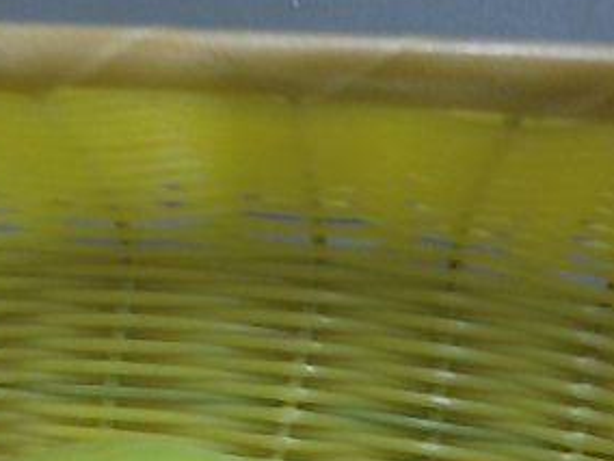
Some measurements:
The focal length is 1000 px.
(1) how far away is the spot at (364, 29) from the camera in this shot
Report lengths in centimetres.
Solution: Around 24.1 cm.
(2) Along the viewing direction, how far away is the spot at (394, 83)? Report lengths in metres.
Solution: Roughly 0.171 m from the viewpoint.
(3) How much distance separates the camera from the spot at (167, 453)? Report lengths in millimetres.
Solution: Looks like 140 mm.
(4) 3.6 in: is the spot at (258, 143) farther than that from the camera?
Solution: Yep
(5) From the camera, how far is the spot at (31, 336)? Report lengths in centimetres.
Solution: Somewhere near 23.0 cm.
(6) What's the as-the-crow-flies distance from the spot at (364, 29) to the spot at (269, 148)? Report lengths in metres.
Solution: Roughly 0.063 m in a straight line.
